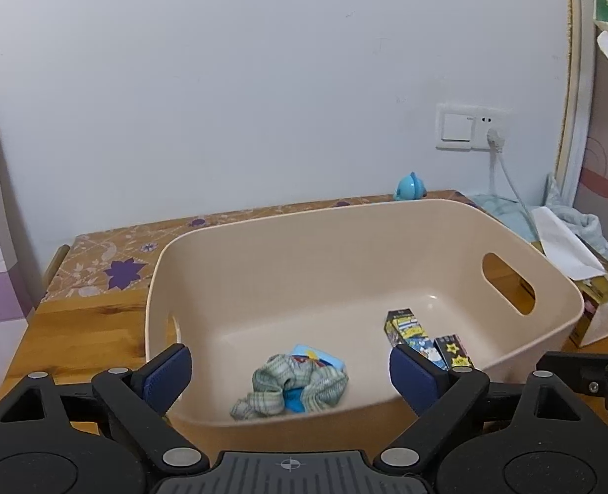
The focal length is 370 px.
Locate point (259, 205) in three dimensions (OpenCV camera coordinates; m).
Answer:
(-0.075, -0.070, 0.630)

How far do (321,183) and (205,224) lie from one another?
207mm

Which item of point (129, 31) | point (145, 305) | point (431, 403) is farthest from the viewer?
point (129, 31)

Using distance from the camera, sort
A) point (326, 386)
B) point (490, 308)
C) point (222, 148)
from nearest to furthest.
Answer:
1. point (326, 386)
2. point (490, 308)
3. point (222, 148)

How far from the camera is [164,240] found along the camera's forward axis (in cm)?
53.6

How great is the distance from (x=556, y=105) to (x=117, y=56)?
2.892ft

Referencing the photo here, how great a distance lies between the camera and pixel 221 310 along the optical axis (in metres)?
0.338

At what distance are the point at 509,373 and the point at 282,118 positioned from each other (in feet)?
1.632

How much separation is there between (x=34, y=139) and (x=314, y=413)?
59.6cm

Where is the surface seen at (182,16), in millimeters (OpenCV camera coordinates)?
(-172, -342, 453)

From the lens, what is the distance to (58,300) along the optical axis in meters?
0.405

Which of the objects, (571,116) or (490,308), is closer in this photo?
(490,308)

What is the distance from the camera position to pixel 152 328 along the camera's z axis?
0.665 feet

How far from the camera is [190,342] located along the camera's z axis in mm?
301

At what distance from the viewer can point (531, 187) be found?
75.6cm

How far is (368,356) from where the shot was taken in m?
0.326

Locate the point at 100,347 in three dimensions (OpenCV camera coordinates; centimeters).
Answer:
(-20.9, 10.1, 33.5)

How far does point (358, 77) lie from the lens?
0.562 meters

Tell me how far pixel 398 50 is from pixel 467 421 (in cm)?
61.5

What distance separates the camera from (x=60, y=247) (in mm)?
522

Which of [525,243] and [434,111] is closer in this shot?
[525,243]

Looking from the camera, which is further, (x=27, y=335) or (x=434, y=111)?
(x=434, y=111)

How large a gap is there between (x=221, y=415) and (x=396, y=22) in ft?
1.996
